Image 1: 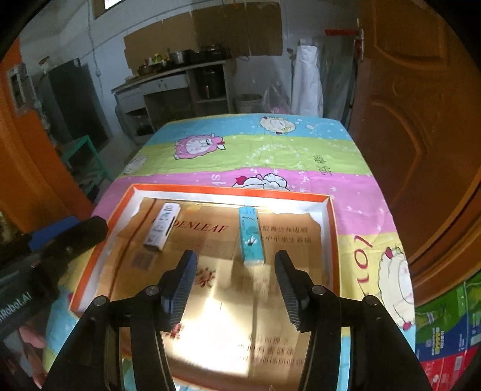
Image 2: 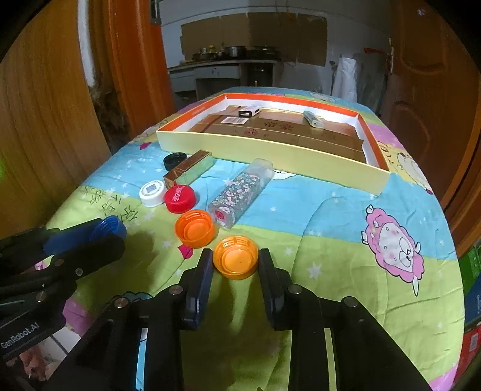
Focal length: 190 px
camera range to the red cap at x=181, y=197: 16.4 centimeters
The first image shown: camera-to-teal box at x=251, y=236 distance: 20.9 centimeters
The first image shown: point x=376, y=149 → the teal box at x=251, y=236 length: 76.4 centimeters
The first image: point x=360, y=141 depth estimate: 77.7 centimeters
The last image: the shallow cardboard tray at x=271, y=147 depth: 18.5 centimeters
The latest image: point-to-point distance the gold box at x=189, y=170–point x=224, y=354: 16.9 centimeters
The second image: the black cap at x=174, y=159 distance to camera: 21.4 centimeters
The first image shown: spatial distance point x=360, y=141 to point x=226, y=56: 120.1 centimeters
